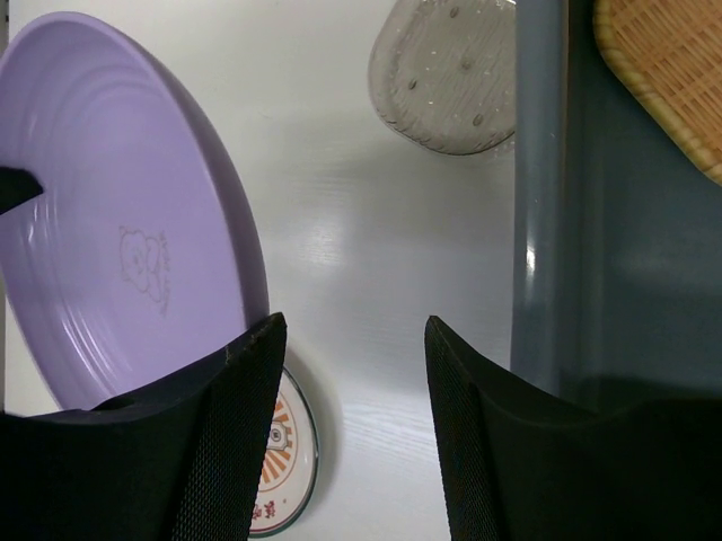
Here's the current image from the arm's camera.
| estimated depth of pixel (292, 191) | 42.1 centimetres |
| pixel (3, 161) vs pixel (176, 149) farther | pixel (3, 161) |
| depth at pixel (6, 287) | 23.8 centimetres |
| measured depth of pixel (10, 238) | 23.4 centimetres |
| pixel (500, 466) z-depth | 6.1 centimetres |
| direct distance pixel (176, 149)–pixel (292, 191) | 25.9 centimetres |
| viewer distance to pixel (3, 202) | 22.3 centimetres |
